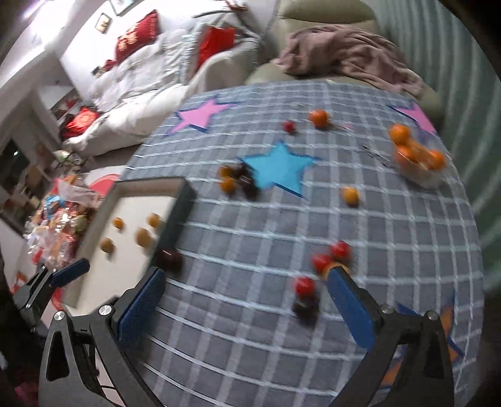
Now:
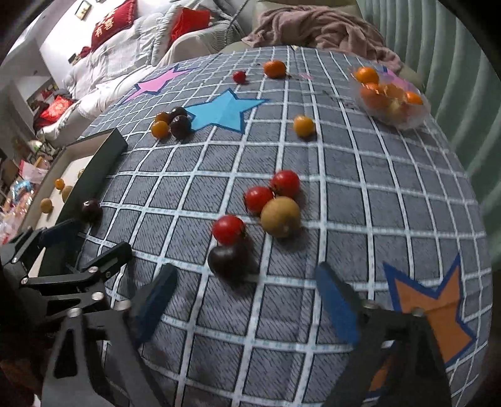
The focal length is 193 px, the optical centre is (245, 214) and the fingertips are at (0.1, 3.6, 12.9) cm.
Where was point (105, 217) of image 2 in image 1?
[186, 264]
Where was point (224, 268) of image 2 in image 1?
[302, 312]
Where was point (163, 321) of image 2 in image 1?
[256, 347]
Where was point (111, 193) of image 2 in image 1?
[189, 243]
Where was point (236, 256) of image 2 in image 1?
[312, 305]
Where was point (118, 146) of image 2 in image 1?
[185, 194]
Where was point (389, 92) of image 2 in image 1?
[419, 157]
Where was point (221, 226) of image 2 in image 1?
[300, 286]
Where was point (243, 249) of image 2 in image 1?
[314, 299]
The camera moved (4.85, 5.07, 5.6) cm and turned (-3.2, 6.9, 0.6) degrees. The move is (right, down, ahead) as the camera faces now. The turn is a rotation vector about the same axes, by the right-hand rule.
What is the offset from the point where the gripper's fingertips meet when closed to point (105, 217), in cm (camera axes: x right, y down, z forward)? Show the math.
Match in image 1: (186, 264)
Lens distortion: too large to triangulate
Estimated depth: about 16.9 cm
Right of the camera: about -15.3 cm
Down from the camera: about 0.3 cm
Offset = (right, down, depth) - fingertips = (-15.3, 0.3, 16.9) - (0.1, 3.6, 12.9) = (-15.4, -3.3, 4.0) cm
Would closing now pinch that exact spot? no
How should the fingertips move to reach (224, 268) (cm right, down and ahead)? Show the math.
Match in image 1: (302, 312)
Lens distortion: too large to triangulate
Estimated depth: about 11.1 cm
Right of the camera = (x - centre x) * depth / focal length = (224 - 245) * 11.1 / 193 = -1.2 cm
Down from the camera = (y - centre y) * depth / focal length = (268 - 214) * 11.1 / 193 = 3.1 cm
Offset = (right, down, depth) - fingertips = (-1.2, 3.1, 11.1) - (0.1, 3.6, 12.9) = (-1.3, -0.5, -1.8) cm
Would closing now pinch that exact spot? yes
